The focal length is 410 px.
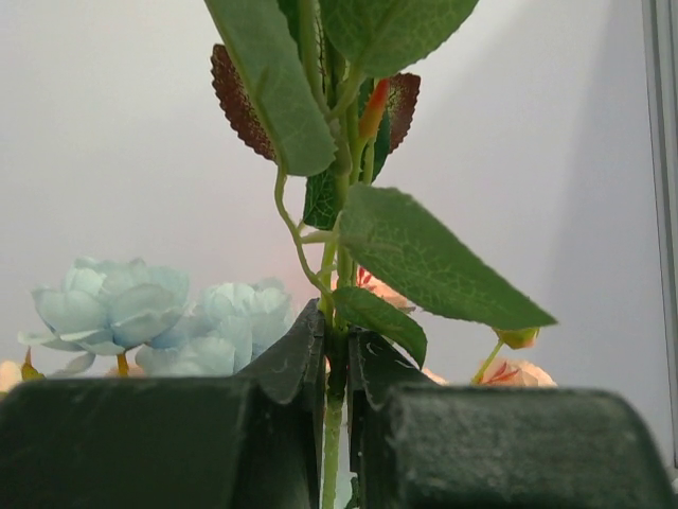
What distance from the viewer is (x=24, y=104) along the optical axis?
1.055 ft

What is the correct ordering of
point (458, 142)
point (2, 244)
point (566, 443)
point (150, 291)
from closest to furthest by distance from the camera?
point (566, 443), point (150, 291), point (2, 244), point (458, 142)

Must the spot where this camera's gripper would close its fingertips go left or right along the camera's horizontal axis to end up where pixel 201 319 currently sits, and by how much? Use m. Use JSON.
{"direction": "left", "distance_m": 0.065}

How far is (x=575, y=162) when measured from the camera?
58.7cm

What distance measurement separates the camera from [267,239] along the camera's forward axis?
394 millimetres

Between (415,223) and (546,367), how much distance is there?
0.575 metres

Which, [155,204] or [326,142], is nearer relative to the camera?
[326,142]

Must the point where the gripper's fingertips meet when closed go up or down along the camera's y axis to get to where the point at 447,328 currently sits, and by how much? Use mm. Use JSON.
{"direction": "down", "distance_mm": 64}

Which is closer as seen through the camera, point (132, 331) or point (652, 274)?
point (132, 331)

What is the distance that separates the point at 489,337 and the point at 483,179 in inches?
7.85

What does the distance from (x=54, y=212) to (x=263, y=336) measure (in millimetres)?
236

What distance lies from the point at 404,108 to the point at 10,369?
0.587ft

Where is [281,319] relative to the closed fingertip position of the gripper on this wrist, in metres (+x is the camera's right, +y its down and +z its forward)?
(-0.030, 0.013, 0.070)

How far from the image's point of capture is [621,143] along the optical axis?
24.76 inches

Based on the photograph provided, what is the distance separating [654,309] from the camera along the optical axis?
2.196 feet

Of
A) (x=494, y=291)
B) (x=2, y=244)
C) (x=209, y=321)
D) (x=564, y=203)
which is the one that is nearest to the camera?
(x=494, y=291)

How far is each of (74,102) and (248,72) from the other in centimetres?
33.7

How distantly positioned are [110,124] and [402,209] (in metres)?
0.348

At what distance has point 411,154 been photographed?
18.76 inches

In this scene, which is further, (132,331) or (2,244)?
(2,244)

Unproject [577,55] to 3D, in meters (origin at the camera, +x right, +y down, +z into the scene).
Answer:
(0.342, -0.292, 0.588)

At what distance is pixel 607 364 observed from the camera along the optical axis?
24.42 inches

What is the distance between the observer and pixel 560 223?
575mm

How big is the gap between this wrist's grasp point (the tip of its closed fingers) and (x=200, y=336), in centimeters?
8.1

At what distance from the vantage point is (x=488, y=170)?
522mm

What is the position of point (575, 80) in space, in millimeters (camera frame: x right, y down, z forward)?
(337, -256, 586)

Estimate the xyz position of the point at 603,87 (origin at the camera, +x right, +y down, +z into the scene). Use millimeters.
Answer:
(393, -255, 610)
